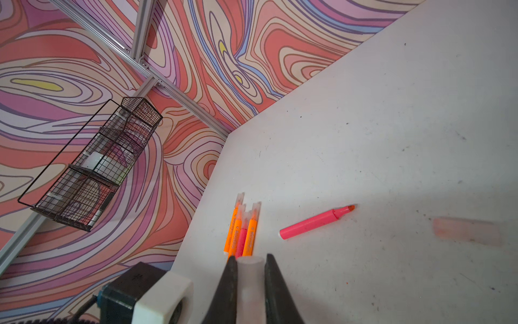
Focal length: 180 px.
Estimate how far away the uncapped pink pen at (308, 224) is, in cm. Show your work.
Actual span ≈ 11.8 cm
Edge pixels: (280, 236), (355, 206)
Apparent span = √((355 − 280)² + (236 − 206)²) = 81 px
Distance from the camera = focal length × actual span ÷ apparent span = 180 × 11.8 ÷ 81 = 26.2 cm
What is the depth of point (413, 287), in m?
0.163
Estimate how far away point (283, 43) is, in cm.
50.7
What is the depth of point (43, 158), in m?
0.511
